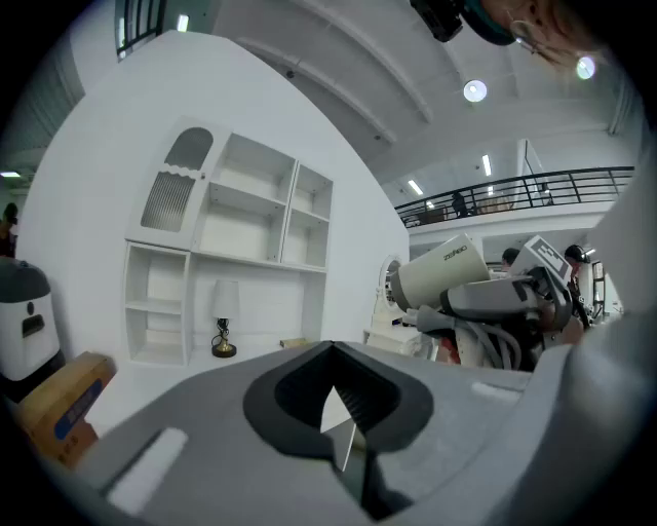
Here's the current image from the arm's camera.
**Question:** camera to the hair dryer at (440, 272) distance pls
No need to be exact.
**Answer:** From the lens, the hair dryer at (440, 272) is about 6 inches away.

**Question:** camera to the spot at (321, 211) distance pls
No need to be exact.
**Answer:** From the lens, the spot at (321, 211) is about 41 inches away.

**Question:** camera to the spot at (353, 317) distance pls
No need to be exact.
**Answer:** From the lens, the spot at (353, 317) is about 54 inches away.

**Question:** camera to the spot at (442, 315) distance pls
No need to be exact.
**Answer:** From the lens, the spot at (442, 315) is about 5 inches away.

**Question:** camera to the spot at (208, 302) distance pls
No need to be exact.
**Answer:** From the lens, the spot at (208, 302) is about 29 inches away.

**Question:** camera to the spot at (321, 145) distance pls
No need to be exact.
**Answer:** From the lens, the spot at (321, 145) is about 50 inches away.

